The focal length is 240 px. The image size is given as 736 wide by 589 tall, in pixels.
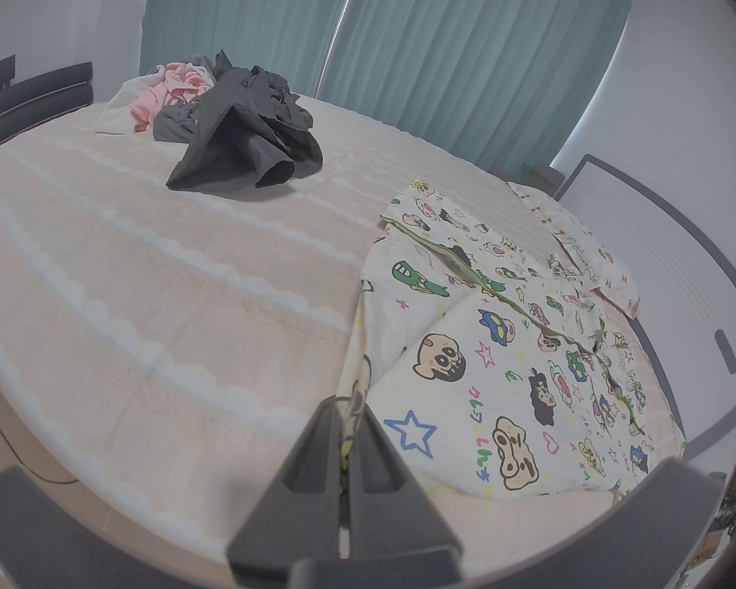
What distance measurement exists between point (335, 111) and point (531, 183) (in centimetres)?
135.9

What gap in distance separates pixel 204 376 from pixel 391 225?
0.24m

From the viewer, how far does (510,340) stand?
0.680 feet

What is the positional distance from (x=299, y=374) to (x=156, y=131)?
0.43 m

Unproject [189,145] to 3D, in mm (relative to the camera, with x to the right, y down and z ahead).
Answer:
(-239, -202, 229)

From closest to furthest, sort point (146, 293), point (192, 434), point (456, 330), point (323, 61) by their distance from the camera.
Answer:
1. point (192, 434)
2. point (146, 293)
3. point (456, 330)
4. point (323, 61)

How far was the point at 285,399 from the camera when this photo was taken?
12.3cm

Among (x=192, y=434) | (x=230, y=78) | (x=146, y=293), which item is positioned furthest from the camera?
(x=230, y=78)

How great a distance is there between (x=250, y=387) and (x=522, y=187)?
1315 mm

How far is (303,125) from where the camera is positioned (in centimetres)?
43.2

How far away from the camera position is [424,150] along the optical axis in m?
0.85

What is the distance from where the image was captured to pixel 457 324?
0.606 ft

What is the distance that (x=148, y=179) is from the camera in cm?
18.4

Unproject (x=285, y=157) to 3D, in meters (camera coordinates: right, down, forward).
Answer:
(-0.089, -0.152, 0.226)

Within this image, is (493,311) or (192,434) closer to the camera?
(192,434)

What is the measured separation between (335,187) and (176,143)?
0.27 meters

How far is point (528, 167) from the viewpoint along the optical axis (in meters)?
1.41

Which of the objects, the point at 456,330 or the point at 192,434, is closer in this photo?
the point at 192,434

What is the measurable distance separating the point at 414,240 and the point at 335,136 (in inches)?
17.86

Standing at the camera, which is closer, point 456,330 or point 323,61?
point 456,330

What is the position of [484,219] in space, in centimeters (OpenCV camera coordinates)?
(26.3, -16.2, 48.9)

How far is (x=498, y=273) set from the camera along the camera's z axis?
29.8cm

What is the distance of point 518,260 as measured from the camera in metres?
0.36
